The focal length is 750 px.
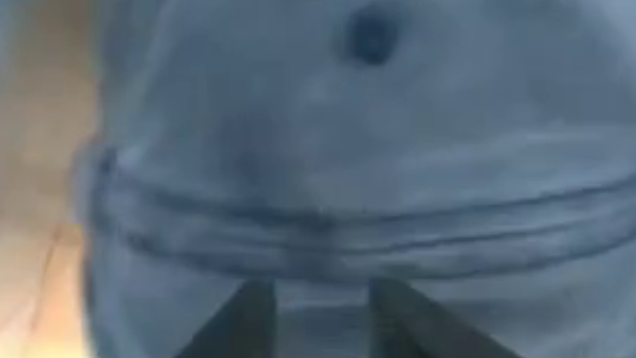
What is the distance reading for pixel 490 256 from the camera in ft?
0.501

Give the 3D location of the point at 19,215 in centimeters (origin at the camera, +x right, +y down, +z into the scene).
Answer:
(-9.3, 1.1, 22.7)

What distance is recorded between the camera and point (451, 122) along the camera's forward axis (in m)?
0.150

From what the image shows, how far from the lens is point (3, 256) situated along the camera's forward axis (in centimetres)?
23.1

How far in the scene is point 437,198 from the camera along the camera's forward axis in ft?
0.492

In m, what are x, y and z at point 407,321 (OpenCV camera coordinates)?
(0.010, 0.017, 0.090)

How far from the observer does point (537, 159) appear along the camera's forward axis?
153 mm

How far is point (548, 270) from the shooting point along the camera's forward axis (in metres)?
0.156

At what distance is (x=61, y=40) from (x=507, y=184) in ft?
0.430

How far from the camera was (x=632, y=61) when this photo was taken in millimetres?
158

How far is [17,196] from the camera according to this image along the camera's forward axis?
0.225 meters

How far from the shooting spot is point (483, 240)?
152 mm

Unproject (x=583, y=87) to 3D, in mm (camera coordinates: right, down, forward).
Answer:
(53, -18, 156)
